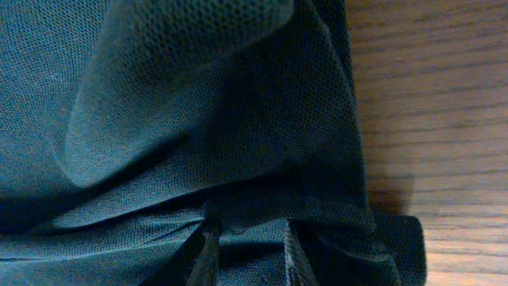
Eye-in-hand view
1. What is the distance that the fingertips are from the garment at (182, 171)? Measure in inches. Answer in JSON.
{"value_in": 1.4}
